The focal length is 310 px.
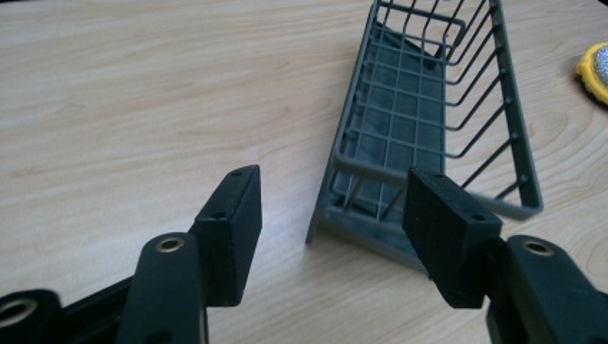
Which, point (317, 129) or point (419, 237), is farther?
point (317, 129)

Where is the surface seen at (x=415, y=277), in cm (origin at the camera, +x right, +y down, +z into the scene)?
(7.8, 7.4, 21.5)

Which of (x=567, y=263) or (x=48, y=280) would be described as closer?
(x=567, y=263)

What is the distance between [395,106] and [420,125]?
0.093 ft

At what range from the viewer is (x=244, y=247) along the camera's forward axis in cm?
8.4

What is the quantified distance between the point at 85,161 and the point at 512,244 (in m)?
0.270

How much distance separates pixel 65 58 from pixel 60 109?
6.8 centimetres

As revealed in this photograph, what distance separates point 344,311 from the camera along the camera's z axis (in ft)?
0.648

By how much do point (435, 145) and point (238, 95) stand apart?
7.13 inches

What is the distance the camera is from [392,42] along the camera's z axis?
0.319 meters

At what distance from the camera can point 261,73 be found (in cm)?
31.0

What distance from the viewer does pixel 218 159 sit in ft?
0.816

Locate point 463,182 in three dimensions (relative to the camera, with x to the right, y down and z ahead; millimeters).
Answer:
(138, 10, 264)

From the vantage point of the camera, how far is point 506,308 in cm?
6.5

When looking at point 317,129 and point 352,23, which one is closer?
point 317,129

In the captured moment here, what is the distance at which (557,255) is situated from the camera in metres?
0.063

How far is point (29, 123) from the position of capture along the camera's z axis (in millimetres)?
246

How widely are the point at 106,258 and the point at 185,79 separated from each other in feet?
0.568

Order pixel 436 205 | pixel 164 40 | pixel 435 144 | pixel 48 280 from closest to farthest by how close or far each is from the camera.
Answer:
pixel 436 205 → pixel 48 280 → pixel 435 144 → pixel 164 40

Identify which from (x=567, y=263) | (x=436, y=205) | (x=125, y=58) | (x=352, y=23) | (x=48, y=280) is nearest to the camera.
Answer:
(x=567, y=263)

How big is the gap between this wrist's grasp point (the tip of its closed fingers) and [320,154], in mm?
153

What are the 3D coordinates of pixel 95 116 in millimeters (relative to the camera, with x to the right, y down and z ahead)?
(-174, -46, 258)

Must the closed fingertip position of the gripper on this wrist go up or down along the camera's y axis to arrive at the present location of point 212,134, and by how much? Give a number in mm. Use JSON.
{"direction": "up", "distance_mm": 38}

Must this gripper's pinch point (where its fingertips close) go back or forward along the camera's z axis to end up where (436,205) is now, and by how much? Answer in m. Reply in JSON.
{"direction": "back", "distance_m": 0.030}

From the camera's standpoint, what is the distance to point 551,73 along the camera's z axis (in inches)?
14.33

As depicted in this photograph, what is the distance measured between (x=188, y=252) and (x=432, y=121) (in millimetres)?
261

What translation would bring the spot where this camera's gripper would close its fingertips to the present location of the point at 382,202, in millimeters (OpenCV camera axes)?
(47, 16, 114)
